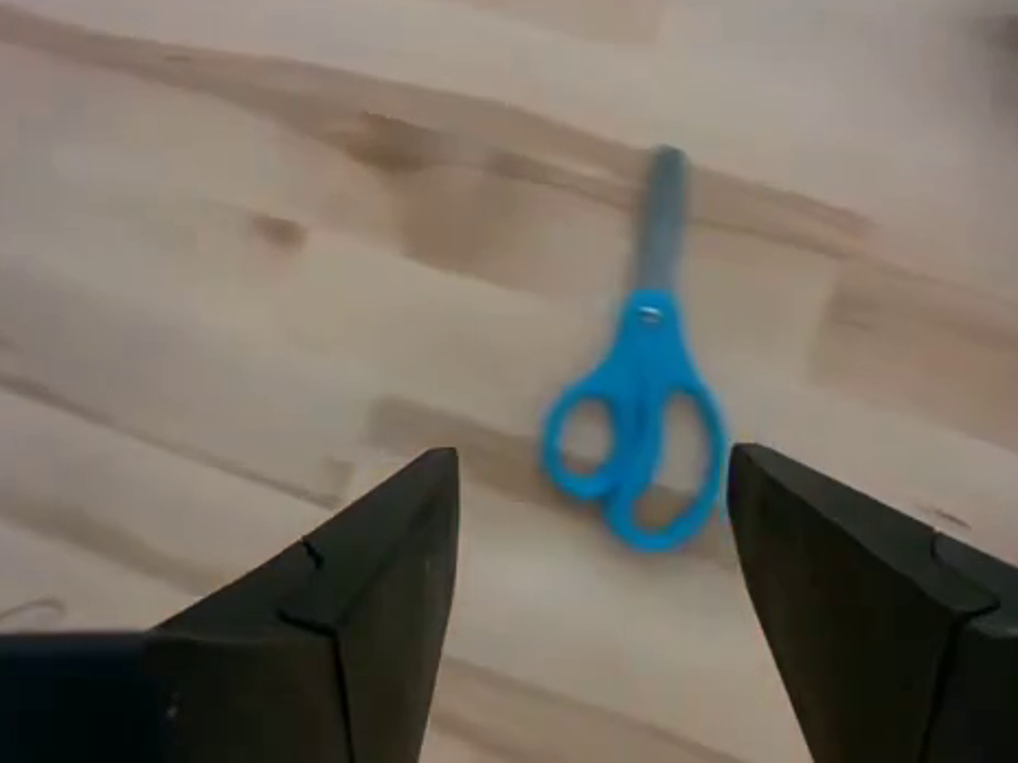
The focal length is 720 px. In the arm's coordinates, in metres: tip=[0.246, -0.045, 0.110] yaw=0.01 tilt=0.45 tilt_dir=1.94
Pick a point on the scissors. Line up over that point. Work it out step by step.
Scissors: at (643, 376)
Where the gripper would land: (639, 444)
Offset right in the image: about 0.002 m
Offset up in the image: about 0.022 m
Image right, in the arm's axes = (cos(yaw), sin(yaw)) = (cos(0.01), sin(0.01)) = (1.000, 0.010)
Image up, in the arm's axes = (-sin(yaw), cos(yaw)) = (-0.010, 1.000)
Move = offset right * image right + offset up * image up = 0.002 * (1.000, 0.010) + 0.022 * (-0.010, 1.000) = (0.002, 0.022) m
New position = tip + move = (0.246, -0.045) + (0.002, 0.022) = (0.248, -0.023) m
Length of the move = sqrt(0.002^2 + 0.022^2) = 0.022 m
Already lined up (within 0.02 m)? 0.022 >= 0.02, so no
